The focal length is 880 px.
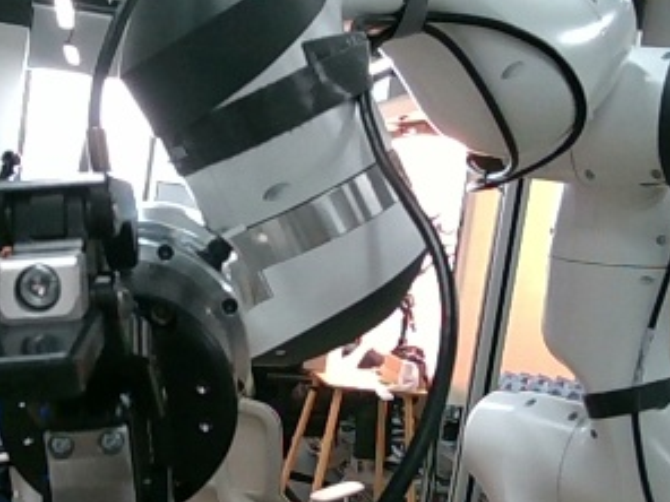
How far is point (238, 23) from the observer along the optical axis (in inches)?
14.45

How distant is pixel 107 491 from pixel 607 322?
0.569 metres

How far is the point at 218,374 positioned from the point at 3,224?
0.302 ft

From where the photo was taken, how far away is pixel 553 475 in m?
0.813

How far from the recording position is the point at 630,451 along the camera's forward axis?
29.49 inches

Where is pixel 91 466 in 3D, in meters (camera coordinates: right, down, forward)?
(-0.068, 0.060, 0.236)

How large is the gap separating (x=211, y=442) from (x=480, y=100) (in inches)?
12.84

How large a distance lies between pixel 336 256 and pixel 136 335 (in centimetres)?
13.4

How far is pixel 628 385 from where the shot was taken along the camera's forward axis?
73.8cm

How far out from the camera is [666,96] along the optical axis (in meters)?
0.625

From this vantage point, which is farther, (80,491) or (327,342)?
(327,342)

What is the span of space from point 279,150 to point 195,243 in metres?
0.064

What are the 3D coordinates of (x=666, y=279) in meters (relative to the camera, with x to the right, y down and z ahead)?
(0.258, 0.023, 0.729)

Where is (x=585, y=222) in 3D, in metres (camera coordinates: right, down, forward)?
(0.195, -0.022, 0.726)

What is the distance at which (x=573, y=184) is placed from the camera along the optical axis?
71.8 cm

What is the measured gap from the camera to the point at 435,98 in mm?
565

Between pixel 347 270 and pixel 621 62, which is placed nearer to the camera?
pixel 347 270

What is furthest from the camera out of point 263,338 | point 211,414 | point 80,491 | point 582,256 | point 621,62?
point 582,256

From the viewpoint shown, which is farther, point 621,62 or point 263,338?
point 621,62

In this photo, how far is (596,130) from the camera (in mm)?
642

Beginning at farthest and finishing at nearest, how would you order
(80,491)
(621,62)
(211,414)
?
(621,62)
(211,414)
(80,491)

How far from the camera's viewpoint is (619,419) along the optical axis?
0.751 meters

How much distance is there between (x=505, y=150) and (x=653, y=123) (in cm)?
12.0
